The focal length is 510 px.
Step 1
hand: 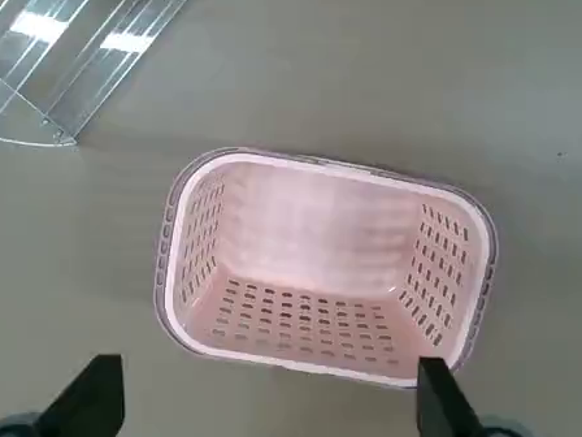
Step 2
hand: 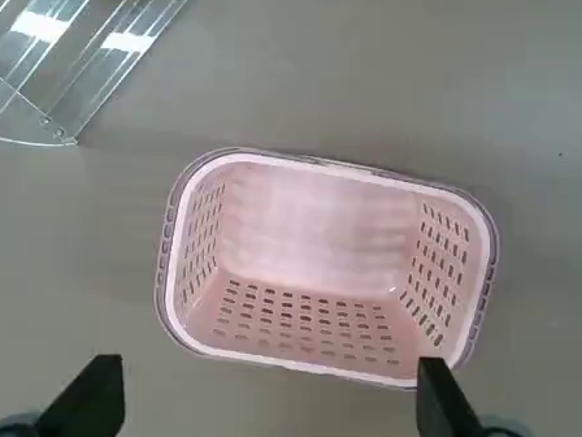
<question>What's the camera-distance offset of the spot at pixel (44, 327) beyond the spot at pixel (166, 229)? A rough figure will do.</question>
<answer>203 mm</answer>
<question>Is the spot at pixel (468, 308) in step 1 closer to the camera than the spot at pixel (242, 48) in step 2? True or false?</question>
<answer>True</answer>
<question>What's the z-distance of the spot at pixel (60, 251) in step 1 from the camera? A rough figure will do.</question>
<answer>631 mm</answer>
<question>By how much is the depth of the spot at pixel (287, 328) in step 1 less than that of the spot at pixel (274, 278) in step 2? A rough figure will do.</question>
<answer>89 mm</answer>
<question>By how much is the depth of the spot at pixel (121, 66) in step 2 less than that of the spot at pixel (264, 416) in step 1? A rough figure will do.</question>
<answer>101 mm</answer>
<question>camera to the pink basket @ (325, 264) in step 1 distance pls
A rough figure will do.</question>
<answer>629 mm</answer>
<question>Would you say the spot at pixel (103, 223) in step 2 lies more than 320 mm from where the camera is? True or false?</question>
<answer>True</answer>
